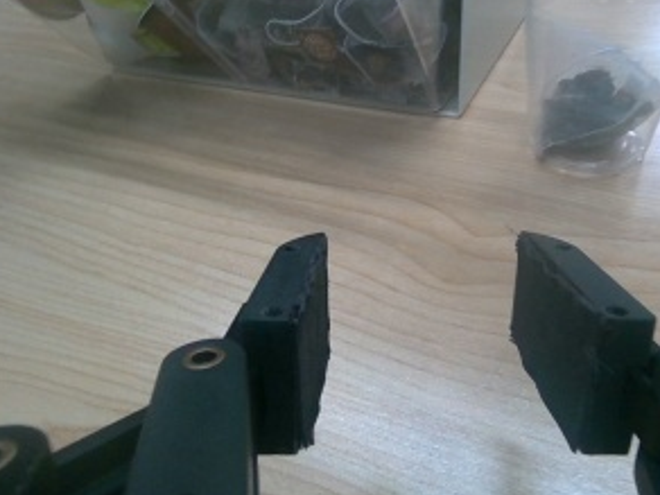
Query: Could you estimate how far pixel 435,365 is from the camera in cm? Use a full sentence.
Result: Pixel 435,365 has a depth from the camera of 15.1 cm.
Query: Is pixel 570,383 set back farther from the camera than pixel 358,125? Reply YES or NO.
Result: NO
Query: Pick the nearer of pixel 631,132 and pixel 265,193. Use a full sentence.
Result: In the comparison between pixel 631,132 and pixel 265,193, the closer to the camera is pixel 631,132.
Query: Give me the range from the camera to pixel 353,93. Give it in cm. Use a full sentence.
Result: From where the picture was taken, pixel 353,93 is about 25.1 cm away.
